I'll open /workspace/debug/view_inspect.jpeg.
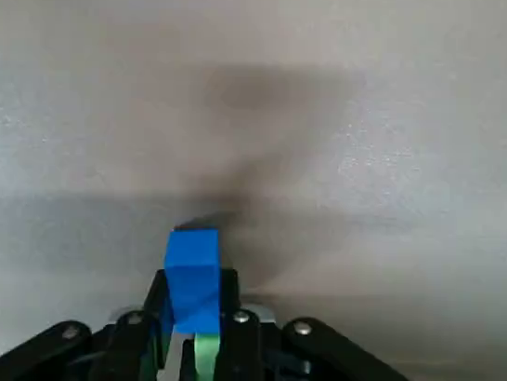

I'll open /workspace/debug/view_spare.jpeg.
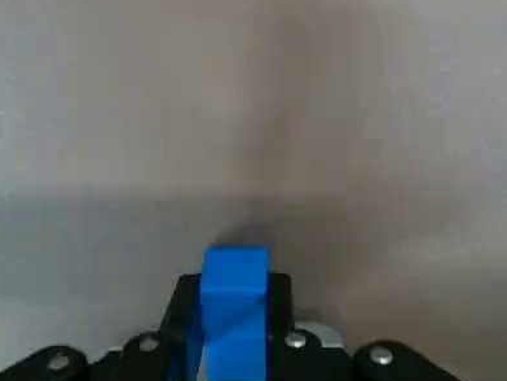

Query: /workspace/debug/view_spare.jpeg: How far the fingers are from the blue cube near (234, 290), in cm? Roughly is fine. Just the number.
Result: 2
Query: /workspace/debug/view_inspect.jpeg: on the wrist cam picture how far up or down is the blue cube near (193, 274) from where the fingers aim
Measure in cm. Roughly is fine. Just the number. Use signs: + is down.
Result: -2
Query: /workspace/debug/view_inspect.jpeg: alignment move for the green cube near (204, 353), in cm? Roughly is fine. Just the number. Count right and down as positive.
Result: 0, 2
